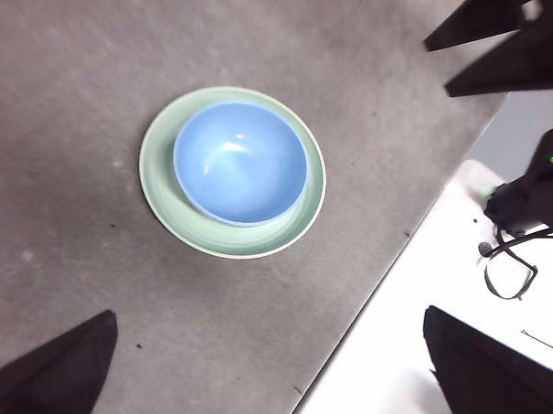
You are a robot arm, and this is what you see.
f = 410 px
1. In the end effector's frame, what displacement reaches the white platform? [cm] Use a full sentence.
Expressed in the hand's own frame, the displacement to the white platform is 10.7cm right, 24.2cm down and 23.3cm forward.
2. What lateral offset separates the green plate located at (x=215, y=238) from the gripper's fingertips? [cm] Use a full sentence.
Laterally, the green plate lies away from the gripper tips by 6.0cm left.
3. From the wrist camera, does the blue bowl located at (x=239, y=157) show up left or right of the gripper? Use a full sentence.
In this image, the blue bowl sits on the gripper's left.
4. Let me know the depth of the blue bowl. [cm] Use a full sentence.
From the viewpoint of this photo, the blue bowl is 46.7cm away.
